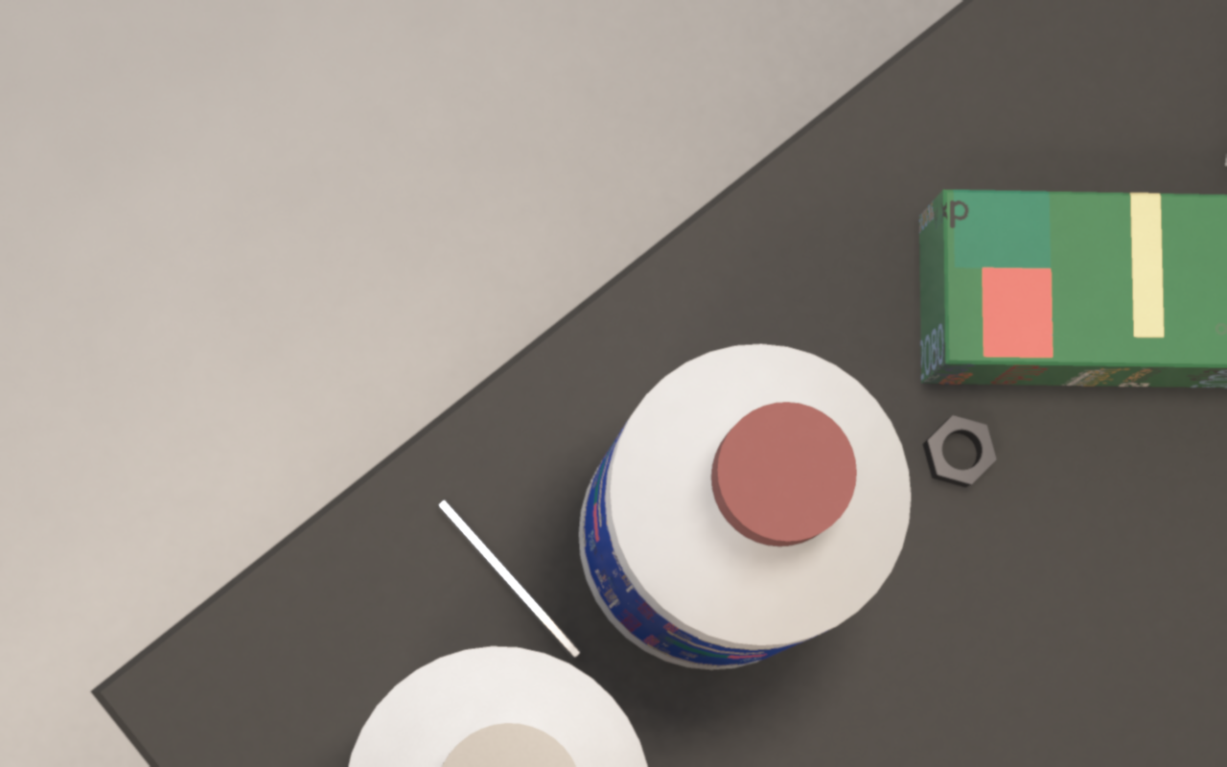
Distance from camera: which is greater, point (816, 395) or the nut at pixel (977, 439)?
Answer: nut at pixel (977, 439)
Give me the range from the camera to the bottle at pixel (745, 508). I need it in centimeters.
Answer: 66.4
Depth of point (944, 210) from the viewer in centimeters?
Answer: 78.9
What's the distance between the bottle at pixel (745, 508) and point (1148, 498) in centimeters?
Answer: 19.1
